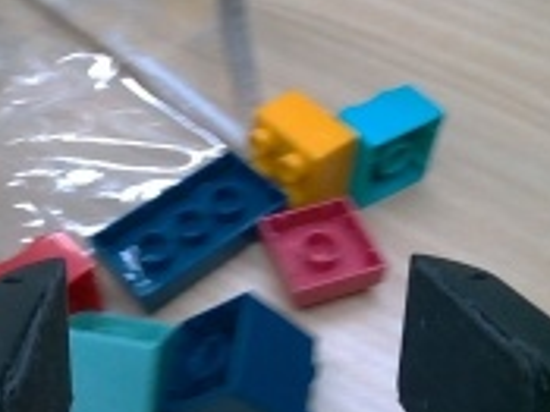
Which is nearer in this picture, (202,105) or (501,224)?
(501,224)

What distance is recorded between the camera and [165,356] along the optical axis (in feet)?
0.601

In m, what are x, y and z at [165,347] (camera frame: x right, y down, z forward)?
(-0.030, 0.039, 0.183)

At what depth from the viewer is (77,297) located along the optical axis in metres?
0.194

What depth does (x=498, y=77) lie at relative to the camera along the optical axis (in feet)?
1.010

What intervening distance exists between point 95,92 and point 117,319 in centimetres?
12.3

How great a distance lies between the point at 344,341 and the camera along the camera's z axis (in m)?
0.217

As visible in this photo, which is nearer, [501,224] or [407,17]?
[501,224]

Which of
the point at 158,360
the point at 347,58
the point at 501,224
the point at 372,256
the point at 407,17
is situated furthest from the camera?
the point at 407,17

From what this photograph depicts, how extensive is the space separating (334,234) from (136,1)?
17.5cm

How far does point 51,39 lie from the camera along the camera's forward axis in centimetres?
31.2

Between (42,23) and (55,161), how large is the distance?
95 millimetres

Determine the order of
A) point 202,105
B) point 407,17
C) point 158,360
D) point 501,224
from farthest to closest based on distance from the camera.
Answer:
point 407,17
point 202,105
point 501,224
point 158,360

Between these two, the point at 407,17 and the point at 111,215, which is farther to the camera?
the point at 407,17

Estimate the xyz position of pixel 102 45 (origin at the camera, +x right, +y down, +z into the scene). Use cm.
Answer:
(-7.9, -7.3, 30.8)

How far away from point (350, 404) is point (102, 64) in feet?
0.603

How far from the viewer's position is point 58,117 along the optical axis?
277 millimetres

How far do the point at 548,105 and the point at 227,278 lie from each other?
0.156 m

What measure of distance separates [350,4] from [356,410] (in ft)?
0.680

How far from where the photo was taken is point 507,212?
25.7 cm

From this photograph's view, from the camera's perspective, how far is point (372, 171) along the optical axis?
247 mm

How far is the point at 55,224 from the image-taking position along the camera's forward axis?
239 mm

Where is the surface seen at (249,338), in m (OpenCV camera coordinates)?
(-0.007, 0.035, 0.182)
